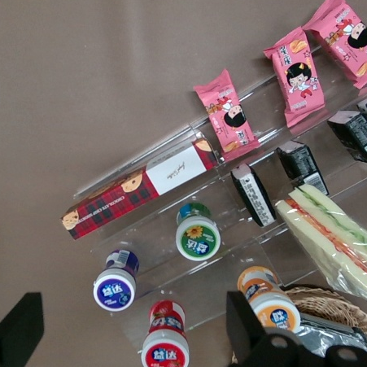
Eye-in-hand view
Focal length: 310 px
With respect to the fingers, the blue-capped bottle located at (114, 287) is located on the left.
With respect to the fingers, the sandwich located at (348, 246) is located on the right.
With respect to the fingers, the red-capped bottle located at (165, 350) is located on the right.
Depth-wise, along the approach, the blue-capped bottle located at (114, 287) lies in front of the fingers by 23.9 cm.
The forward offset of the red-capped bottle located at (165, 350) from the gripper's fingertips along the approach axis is 17.9 cm.
